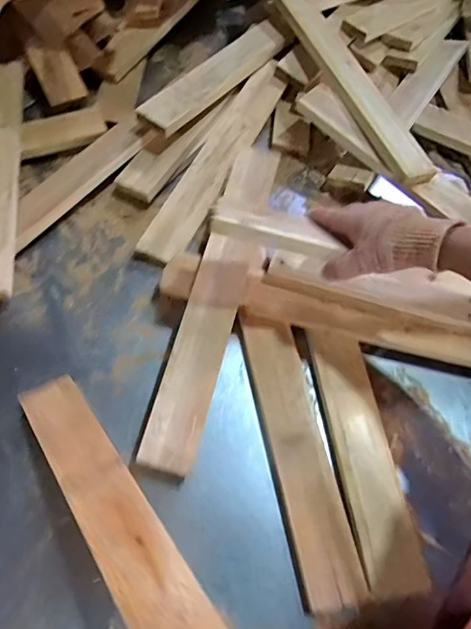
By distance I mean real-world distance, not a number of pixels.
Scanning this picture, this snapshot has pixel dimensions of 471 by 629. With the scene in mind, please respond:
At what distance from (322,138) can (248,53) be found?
0.741ft

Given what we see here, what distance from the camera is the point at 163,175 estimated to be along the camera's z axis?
0.779 m

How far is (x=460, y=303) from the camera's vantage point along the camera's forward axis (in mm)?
643

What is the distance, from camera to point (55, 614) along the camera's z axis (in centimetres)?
47.6

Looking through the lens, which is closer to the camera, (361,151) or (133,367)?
(133,367)

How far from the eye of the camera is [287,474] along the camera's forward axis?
21.80 inches

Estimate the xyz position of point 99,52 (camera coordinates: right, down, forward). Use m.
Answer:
(-0.277, -0.530, 0.905)

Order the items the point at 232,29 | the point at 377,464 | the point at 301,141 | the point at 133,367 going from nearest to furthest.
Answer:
the point at 377,464, the point at 133,367, the point at 301,141, the point at 232,29

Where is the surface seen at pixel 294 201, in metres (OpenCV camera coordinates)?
(0.109, -0.209, 0.824)

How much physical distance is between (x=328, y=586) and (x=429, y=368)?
0.338 m

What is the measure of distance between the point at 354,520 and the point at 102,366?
38.7 centimetres

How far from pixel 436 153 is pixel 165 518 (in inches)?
33.89

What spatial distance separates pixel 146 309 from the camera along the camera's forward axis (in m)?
0.665

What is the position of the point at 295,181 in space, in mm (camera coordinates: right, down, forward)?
(112, -248, 832)

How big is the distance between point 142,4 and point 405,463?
3.290 feet

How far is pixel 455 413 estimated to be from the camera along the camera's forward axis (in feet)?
2.108

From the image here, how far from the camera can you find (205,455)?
0.573m

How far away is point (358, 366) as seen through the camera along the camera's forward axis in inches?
24.83

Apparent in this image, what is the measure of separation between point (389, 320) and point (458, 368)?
0.123 meters

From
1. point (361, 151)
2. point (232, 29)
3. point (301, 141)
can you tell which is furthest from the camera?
point (232, 29)

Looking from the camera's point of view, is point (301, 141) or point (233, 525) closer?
point (233, 525)

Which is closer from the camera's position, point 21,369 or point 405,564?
point 405,564

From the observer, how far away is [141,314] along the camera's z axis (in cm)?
66.1
